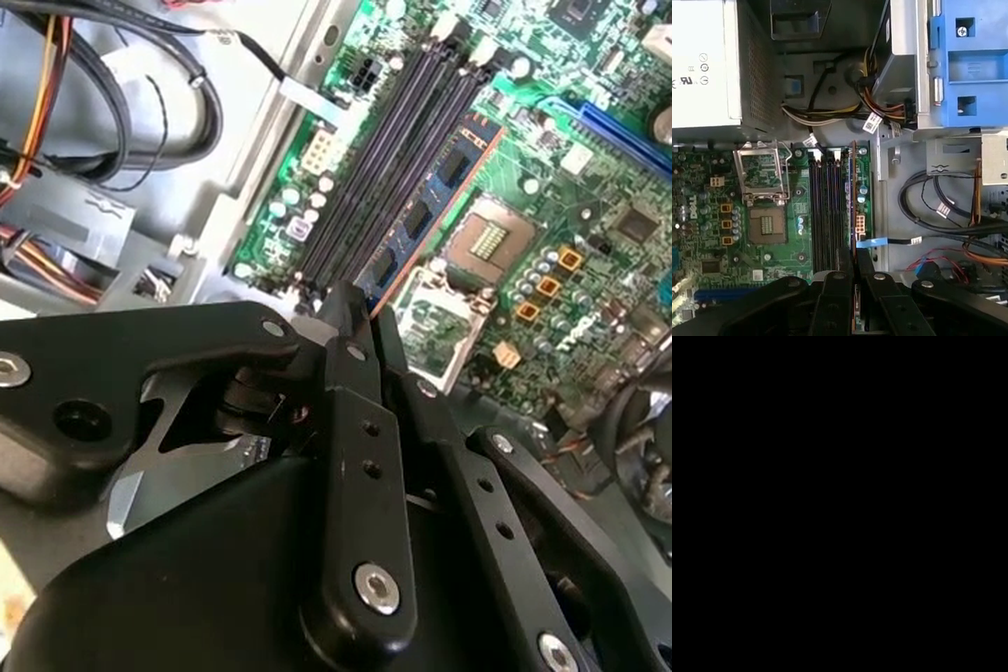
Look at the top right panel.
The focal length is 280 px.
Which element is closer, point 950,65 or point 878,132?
point 950,65

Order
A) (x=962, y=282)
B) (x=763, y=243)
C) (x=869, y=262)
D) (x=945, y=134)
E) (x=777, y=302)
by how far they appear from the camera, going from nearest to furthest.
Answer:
(x=777, y=302)
(x=869, y=262)
(x=945, y=134)
(x=962, y=282)
(x=763, y=243)

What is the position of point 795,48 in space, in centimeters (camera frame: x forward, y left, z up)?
(30.5, 4.9, 13.2)

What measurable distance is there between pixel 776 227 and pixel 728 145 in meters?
0.108

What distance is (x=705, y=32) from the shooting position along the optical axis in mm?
164

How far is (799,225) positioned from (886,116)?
0.499 ft

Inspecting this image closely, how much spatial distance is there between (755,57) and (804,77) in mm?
121

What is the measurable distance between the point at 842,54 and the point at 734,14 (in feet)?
0.548

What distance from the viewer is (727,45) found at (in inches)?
6.46

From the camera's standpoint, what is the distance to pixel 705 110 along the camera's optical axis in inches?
6.51

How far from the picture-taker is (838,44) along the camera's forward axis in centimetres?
28.9

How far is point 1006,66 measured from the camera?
6.27 inches

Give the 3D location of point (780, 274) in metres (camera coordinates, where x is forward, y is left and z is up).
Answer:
(0.315, 0.068, -0.122)

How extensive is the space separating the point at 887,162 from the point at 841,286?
22.2 centimetres

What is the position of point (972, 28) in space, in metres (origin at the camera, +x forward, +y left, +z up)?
(0.157, -0.075, 0.079)

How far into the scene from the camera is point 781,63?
0.300 meters

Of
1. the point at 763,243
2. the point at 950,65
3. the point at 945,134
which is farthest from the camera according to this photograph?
the point at 763,243

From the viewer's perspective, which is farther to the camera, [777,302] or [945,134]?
[945,134]

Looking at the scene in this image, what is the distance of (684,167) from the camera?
0.309 meters

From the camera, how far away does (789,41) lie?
0.169 meters

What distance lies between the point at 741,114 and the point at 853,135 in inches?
6.72

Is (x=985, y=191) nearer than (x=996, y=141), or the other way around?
(x=996, y=141)

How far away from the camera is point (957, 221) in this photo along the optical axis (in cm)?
32.0
